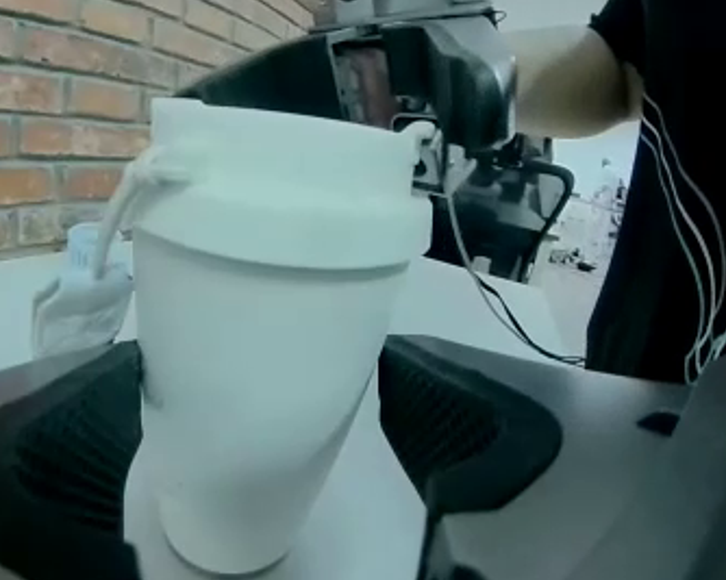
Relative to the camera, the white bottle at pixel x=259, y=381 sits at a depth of 0.070 metres.
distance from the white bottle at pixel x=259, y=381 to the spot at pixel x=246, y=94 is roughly 0.130 metres
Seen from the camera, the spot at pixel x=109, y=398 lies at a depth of 0.062 metres.
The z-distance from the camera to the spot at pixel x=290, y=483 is 0.098 metres.
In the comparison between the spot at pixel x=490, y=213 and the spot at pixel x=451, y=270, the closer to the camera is the spot at pixel x=451, y=270.
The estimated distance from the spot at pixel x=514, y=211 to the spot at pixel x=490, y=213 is 0.083 metres.
